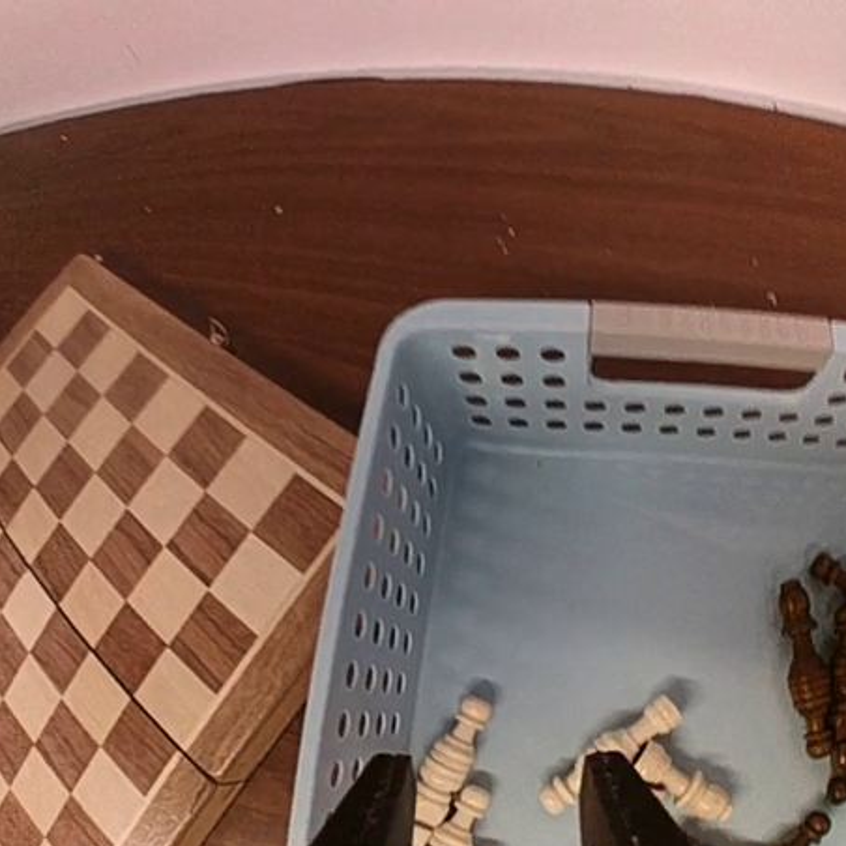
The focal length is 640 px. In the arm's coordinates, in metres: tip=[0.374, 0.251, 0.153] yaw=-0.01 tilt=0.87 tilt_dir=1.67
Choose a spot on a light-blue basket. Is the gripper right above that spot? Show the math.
Light-blue basket: pixel (566, 538)
Going straight down, the gripper lands at: (546, 752)
Offset right in the image ≈ 0.011 m
Offset up in the image ≈ 0.083 m
Image right, in the arm's axes = (cos(yaw), sin(yaw)) = (cos(-0.01), sin(-0.01)) = (1.000, -0.010)
Image up, in the arm's axes = (-sin(yaw), cos(yaw)) = (0.010, 1.000)
Move = offset right × image right + offset up × image up = 0.011 × (1.000, -0.010) + 0.083 × (0.010, 1.000) = (0.012, 0.083) m
Target = tip + move = (0.374, 0.251) + (0.012, 0.083) = (0.386, 0.334) m
Distance to move = √(0.012² + 0.083²) = 0.084 m
Lined up (within 0.02 m)? 0.084 ≥ 0.02, so no
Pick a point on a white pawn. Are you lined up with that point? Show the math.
White pawn: pixel (699, 796)
Going straight down, the gripper lands at: (546, 752)
Offset right in the image ≈ 0.055 m
Offset up in the image ≈ -0.020 m
Image right, in the arm's axes = (cos(yaw), sin(yaw)) = (cos(-0.01), sin(-0.01)) = (1.000, -0.010)
Image up, in the arm's axes = (-sin(yaw), cos(yaw)) = (0.010, 1.000)
Move = offset right × image right + offset up × image up = 0.055 × (1.000, -0.010) + (-0.020) × (0.010, 1.000) = (0.055, -0.021) m
Target = tip + move = (0.374, 0.251) + (0.055, -0.021) = (0.429, 0.230) m
Distance to move = √(0.055² + (-0.021)²) = 0.059 m
Lined up (within 0.02 m)? 0.059 ≥ 0.02, so no
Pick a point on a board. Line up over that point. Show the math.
Board: pixel (116, 513)
Going straight down, the gripper lands at: (546, 752)
Offset right in the image ≈ -0.185 m
Offset up in the image ≈ 0.092 m
Image right, in the arm's axes = (cos(yaw), sin(yaw)) = (cos(-0.01), sin(-0.01)) = (1.000, -0.010)
Image up, in the arm's axes = (-sin(yaw), cos(yaw)) = (0.010, 1.000)
Move = offset right × image right + offset up × image up = -0.185 × (1.000, -0.010) + 0.092 × (0.010, 1.000) = (-0.184, 0.094) m
Target = tip + move = (0.374, 0.251) + (-0.184, 0.094) = (0.190, 0.345) m
Distance to move = √((-0.184)² + 0.094²) = 0.207 m
Lined up already (within 0.02 m)? 0.207 ≥ 0.02, so no
